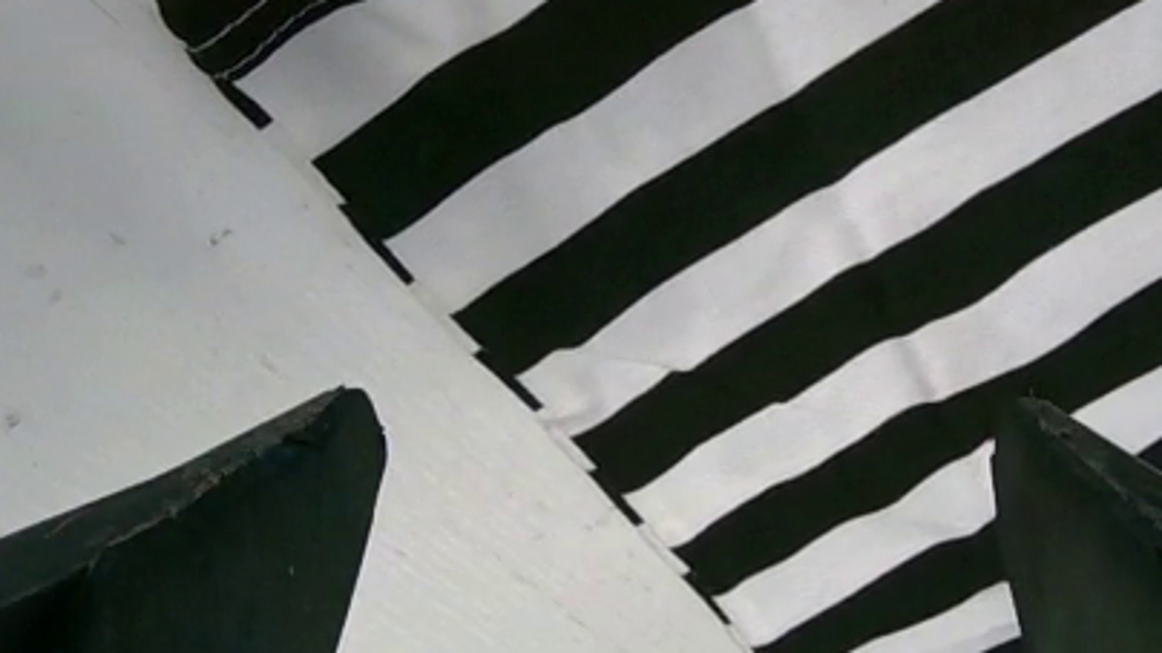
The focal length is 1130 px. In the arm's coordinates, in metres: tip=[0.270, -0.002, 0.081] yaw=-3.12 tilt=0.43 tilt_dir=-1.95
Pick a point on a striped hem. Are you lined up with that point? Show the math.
Striped hem: pixel (973, 27)
Going straight down, the gripper lands at: (629, 212)
Offset right in the image ≈ 0.063 m
Offset up in the image ≈ 0.033 m
Image right, in the arm's axes = (cos(yaw), sin(yaw)) = (cos(-3.12), sin(-3.12)) = (-1.000, -0.022)
Image up, in the arm's axes = (-sin(yaw), cos(yaw)) = (0.022, -1.000)
Move = offset right × image right + offset up × image up = 0.063 × (-1.000, -0.022) + 0.033 × (0.022, -1.000) = (-0.062, -0.034) m
Goal = tip + move = (0.270, -0.002) + (-0.062, -0.034) = (0.208, -0.036) m
Distance to move = √((-0.062)² + (-0.034)²) = 0.071 m
Lined up (within 0.02 m)? 0.071 ≥ 0.02, so no
